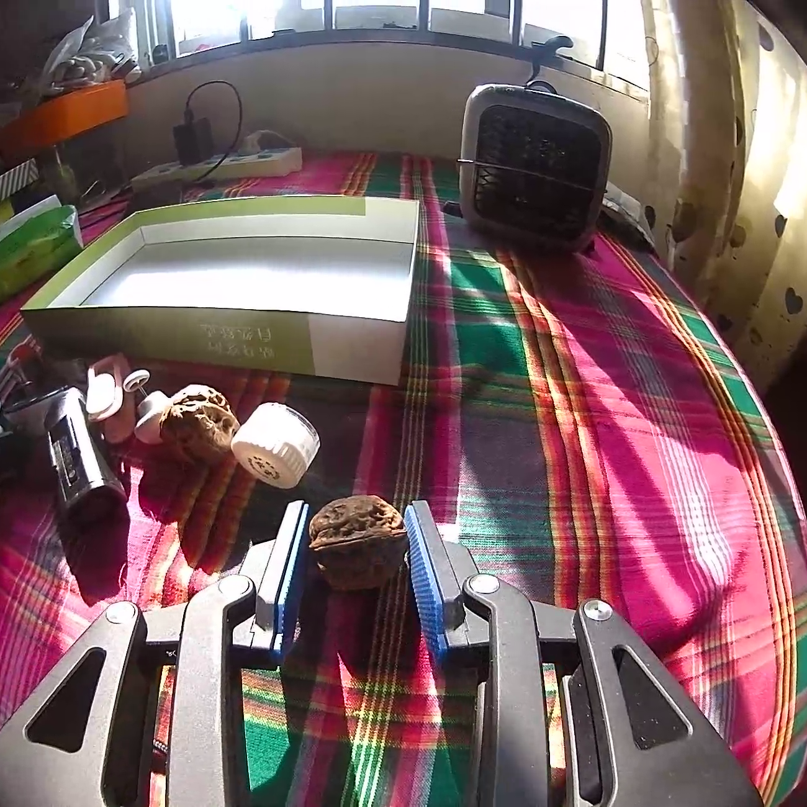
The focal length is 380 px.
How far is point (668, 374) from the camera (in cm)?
17.7
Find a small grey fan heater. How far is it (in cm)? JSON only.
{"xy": [534, 168], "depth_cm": 21.9}
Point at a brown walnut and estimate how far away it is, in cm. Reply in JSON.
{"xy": [355, 542], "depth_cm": 10.3}
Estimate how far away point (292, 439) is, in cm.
12.4
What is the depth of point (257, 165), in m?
0.396
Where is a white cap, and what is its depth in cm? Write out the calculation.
Position in the image: (276, 454)
Opposite edges: (246, 420), (307, 470)
Span in pixels = √((307 - 246)² + (470 - 420)²) = 79 px
Real span ≈ 2.7 cm
Distance = focal length · real span / span in pixels = 380 · 2.7 / 79 = 13.0 cm
